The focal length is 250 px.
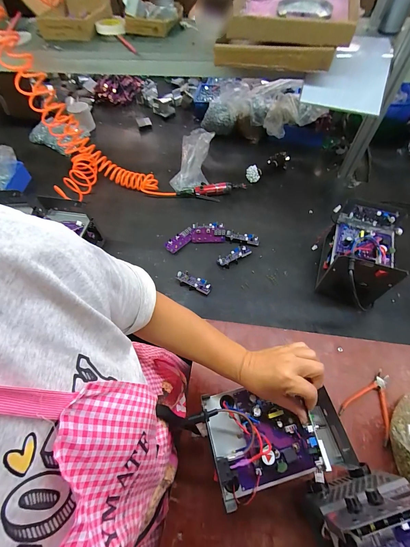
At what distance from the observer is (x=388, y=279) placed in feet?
1.996

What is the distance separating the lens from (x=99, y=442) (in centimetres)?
21.2

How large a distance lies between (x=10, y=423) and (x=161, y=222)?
2.757 feet

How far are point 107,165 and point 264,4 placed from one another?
715 millimetres

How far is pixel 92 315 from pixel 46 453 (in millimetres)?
105

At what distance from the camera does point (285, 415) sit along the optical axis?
1.399ft

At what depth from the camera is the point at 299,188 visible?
3.249 feet

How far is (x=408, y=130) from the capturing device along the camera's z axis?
3.633ft

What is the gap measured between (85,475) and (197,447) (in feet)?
1.312

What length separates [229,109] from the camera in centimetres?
108.2

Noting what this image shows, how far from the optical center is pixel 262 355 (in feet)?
1.394

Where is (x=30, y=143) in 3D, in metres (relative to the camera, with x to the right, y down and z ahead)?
(-0.790, -0.587, 1.148)

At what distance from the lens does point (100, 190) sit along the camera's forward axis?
100.3 centimetres

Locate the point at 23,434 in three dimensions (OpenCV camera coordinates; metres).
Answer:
(-0.126, 0.112, 0.176)

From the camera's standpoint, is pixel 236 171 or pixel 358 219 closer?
pixel 358 219

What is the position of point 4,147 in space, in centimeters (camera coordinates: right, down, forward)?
(-73.0, -45.8, 92.1)

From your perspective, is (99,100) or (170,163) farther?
(99,100)

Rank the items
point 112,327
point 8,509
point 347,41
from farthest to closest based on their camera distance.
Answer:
point 347,41 > point 112,327 > point 8,509

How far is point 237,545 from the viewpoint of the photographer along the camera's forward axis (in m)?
0.461

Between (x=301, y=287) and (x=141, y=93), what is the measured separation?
1.206 metres

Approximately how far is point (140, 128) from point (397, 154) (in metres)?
1.119

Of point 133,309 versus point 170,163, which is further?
point 170,163

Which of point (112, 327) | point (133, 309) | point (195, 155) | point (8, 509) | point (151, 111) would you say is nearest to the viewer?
point (8, 509)
